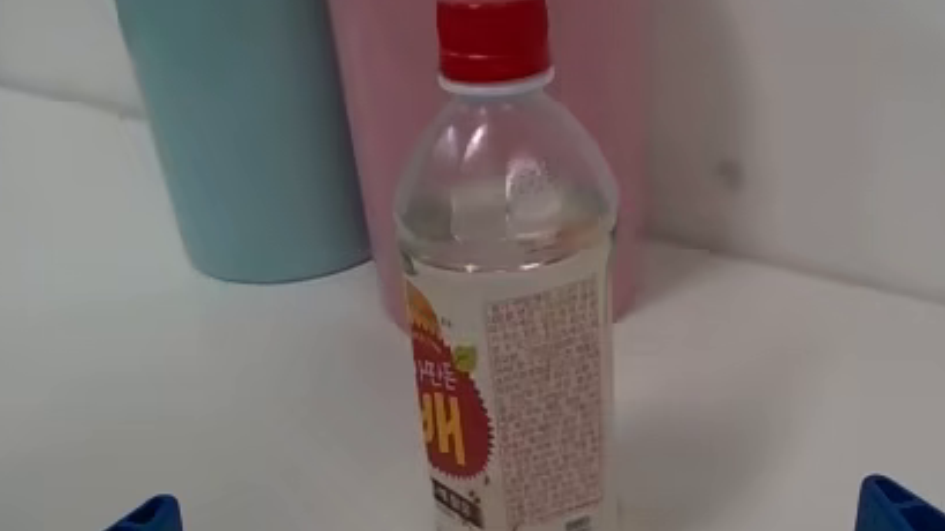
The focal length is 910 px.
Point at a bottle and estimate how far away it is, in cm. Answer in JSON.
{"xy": [507, 227], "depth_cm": 25.2}
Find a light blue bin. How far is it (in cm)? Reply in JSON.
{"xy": [222, 10], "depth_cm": 46.0}
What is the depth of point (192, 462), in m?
0.400
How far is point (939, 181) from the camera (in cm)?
46.1
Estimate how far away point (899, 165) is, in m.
0.468
